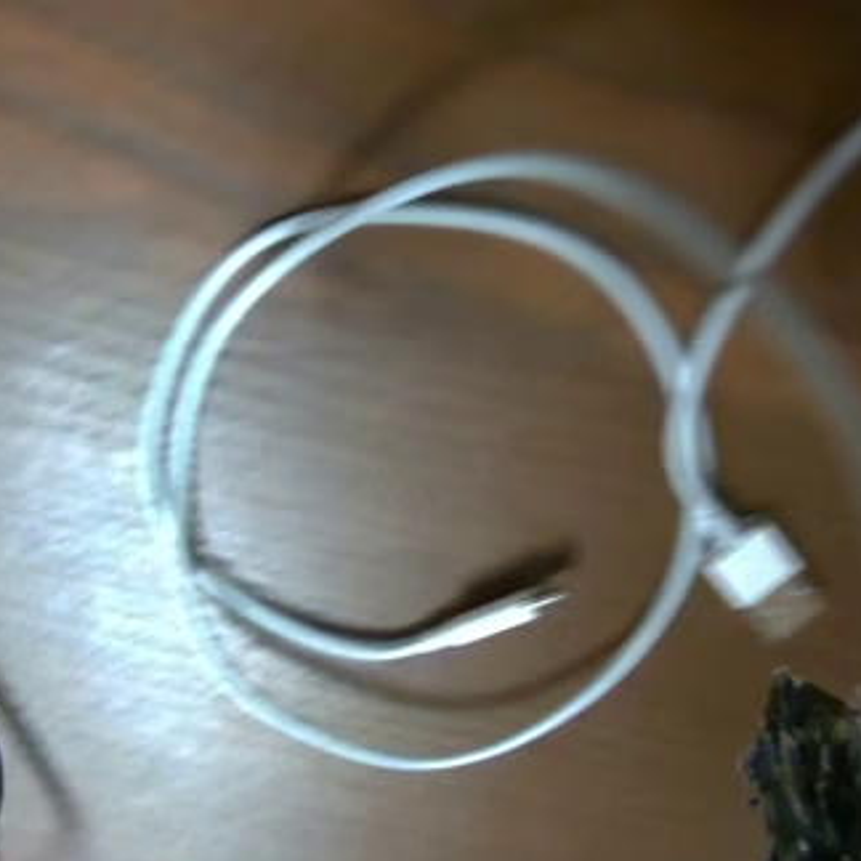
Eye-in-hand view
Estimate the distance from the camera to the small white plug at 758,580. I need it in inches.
6.9 inches
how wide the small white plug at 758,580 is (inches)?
0.6 inches
